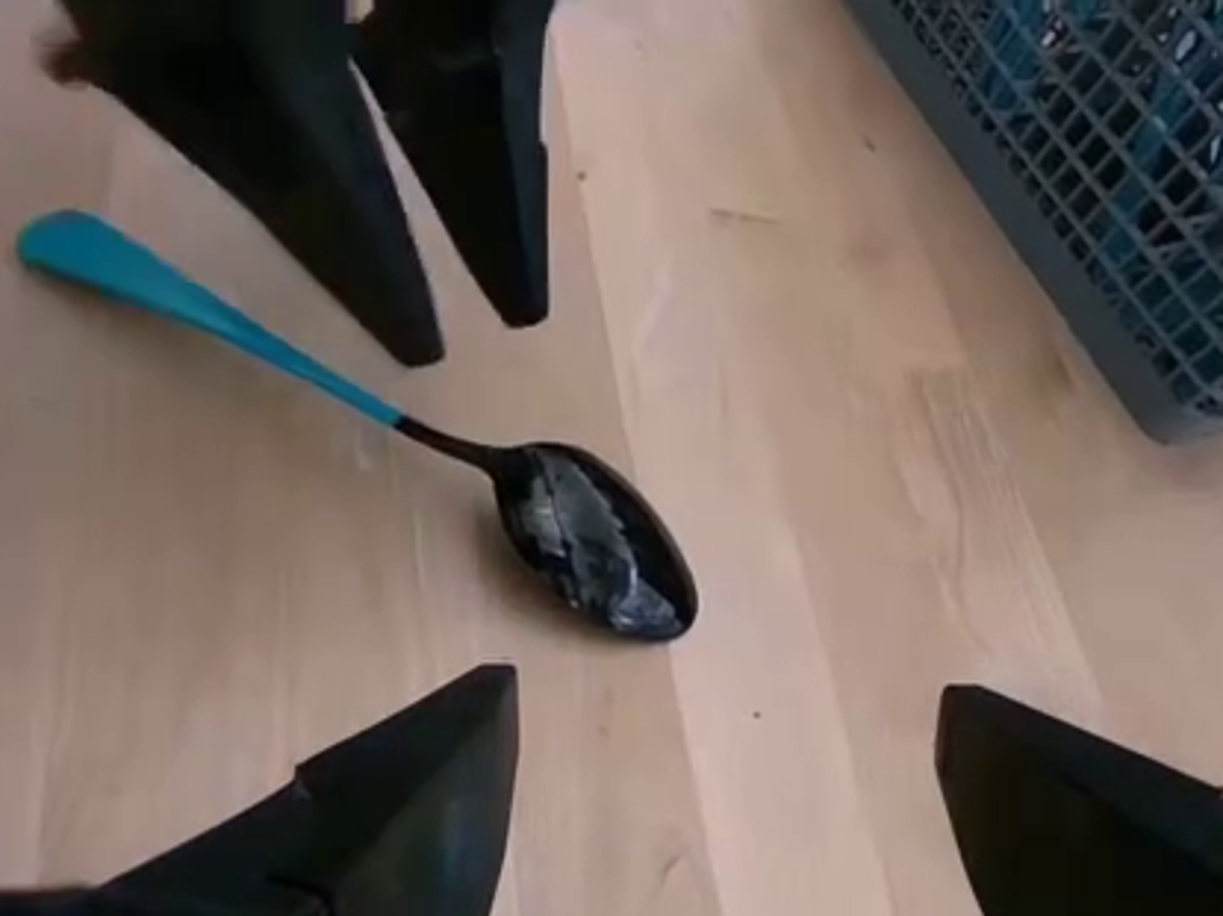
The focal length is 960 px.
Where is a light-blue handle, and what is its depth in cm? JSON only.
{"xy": [75, 248], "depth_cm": 23.9}
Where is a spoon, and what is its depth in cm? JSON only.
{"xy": [587, 531], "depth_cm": 24.2}
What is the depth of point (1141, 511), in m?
0.341
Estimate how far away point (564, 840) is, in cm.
21.8
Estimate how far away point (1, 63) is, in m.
0.268
